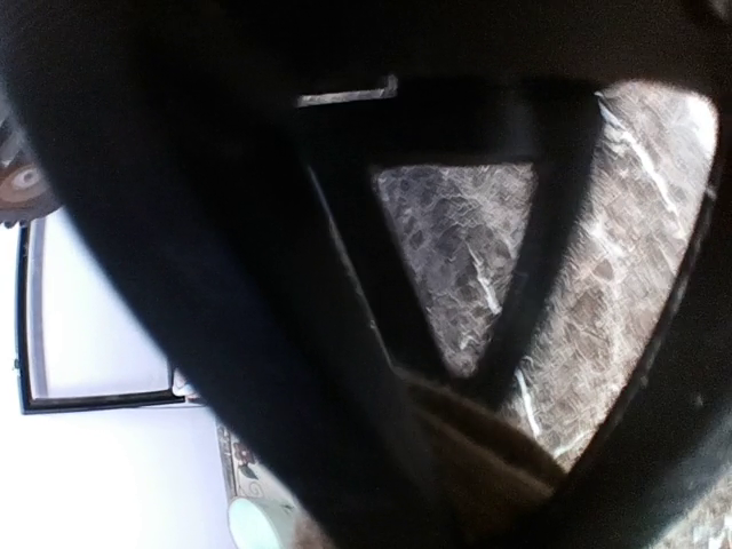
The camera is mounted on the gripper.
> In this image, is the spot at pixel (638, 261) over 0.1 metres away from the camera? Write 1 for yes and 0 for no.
1
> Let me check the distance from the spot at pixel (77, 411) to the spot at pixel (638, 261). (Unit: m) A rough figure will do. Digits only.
0.64
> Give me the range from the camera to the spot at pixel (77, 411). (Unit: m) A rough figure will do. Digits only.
0.41
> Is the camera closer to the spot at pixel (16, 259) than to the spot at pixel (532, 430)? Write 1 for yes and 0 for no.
0
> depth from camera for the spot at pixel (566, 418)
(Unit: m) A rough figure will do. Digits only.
0.27
